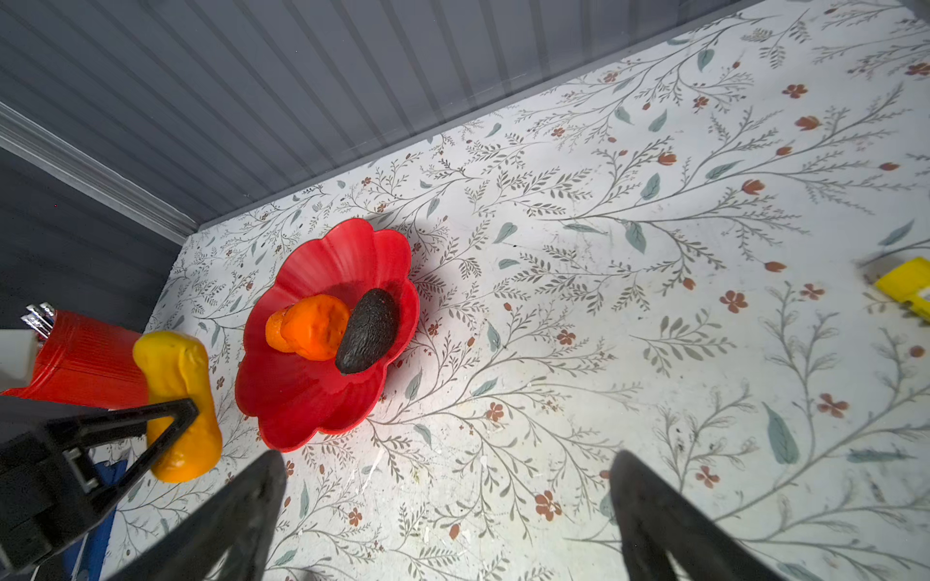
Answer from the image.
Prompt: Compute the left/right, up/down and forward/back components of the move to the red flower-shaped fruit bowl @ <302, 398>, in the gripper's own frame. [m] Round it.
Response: 0.17 to the left, 0.20 down, 0.23 forward

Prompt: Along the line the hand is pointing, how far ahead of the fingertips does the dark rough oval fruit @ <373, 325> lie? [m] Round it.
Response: 0.22

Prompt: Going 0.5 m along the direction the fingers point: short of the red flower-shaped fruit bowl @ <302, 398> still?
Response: nope

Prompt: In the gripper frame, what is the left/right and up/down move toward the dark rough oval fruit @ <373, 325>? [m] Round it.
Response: 0.07 to the left, 0.10 down

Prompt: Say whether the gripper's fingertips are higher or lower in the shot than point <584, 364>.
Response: lower

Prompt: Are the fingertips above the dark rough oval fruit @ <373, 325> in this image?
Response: nope

